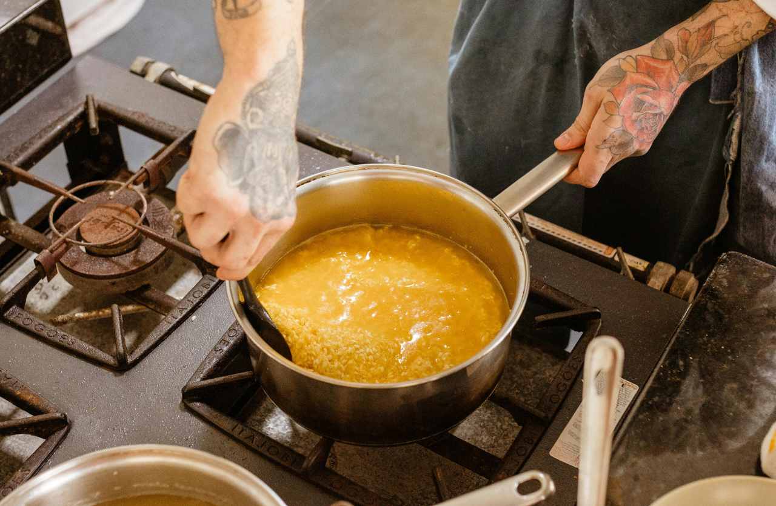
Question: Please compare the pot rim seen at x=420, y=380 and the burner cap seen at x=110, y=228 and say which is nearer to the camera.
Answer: The pot rim.

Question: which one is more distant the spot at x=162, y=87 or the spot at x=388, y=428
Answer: The spot at x=162, y=87.

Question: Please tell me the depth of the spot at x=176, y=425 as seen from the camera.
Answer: About 91.4 cm.

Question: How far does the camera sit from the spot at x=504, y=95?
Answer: About 123.7 cm.

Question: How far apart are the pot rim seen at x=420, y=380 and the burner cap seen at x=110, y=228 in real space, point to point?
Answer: About 37.0 cm.

